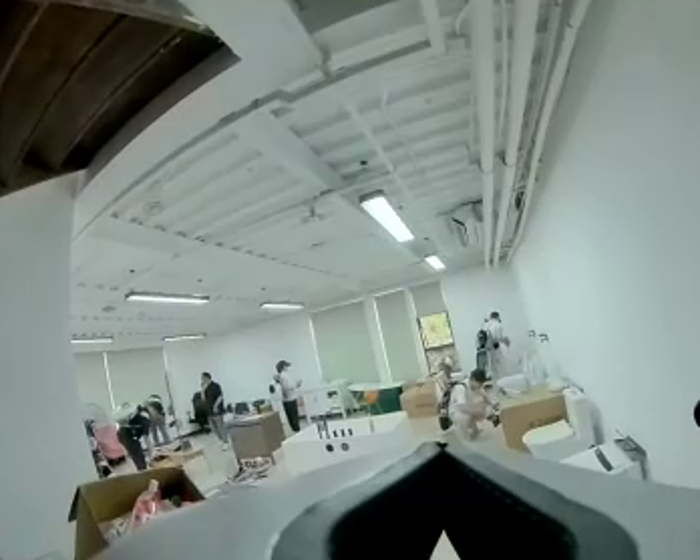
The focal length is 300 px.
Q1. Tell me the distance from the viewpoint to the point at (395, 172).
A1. 209.4cm.

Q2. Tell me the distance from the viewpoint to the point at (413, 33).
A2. 107.6cm.

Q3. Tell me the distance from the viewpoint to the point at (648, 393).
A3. 104.5cm.

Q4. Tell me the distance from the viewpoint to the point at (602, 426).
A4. 175.5cm.

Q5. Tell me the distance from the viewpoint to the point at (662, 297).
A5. 85.7cm.

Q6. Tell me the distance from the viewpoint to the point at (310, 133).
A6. 193.5cm.

